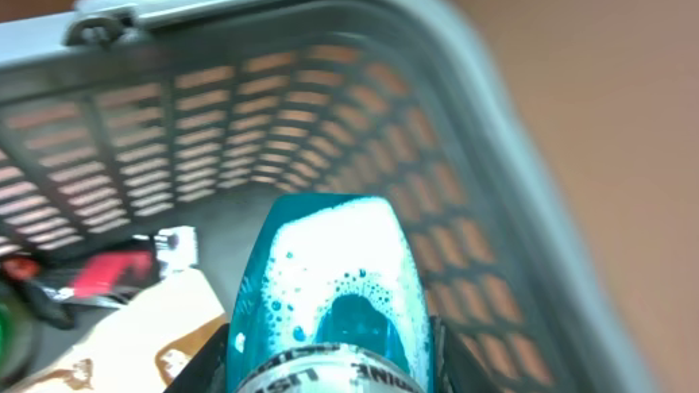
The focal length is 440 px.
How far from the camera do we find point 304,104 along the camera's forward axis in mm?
292

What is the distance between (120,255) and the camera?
13.71 inches

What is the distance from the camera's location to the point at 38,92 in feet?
0.548

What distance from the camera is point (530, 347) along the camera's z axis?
24.2cm

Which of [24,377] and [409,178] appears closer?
[409,178]

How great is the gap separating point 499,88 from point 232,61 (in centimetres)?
12.9

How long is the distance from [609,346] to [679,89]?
0.358 metres

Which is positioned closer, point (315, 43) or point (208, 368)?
point (208, 368)

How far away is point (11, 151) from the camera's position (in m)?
0.196

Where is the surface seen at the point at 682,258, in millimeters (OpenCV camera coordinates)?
(369, 69, 495)

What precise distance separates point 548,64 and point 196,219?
0.459 m

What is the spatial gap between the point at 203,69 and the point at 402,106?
108 mm

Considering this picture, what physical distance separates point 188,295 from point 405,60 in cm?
25.4

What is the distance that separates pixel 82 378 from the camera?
0.317 metres

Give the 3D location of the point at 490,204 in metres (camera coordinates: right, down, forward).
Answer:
(0.071, 0.004, 0.224)

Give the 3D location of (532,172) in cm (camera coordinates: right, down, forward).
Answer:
(8.4, -1.1, 20.5)

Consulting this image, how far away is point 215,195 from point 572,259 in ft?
0.952

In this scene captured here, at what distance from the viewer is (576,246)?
0.208 metres

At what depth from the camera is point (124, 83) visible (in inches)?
7.37

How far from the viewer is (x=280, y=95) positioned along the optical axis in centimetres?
27.2

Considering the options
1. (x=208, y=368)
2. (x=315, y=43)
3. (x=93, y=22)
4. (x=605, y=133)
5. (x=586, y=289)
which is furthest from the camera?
(x=605, y=133)

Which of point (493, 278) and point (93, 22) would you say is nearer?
point (93, 22)

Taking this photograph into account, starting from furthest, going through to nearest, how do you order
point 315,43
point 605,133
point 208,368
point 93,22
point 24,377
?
point 605,133 > point 24,377 > point 315,43 > point 93,22 > point 208,368
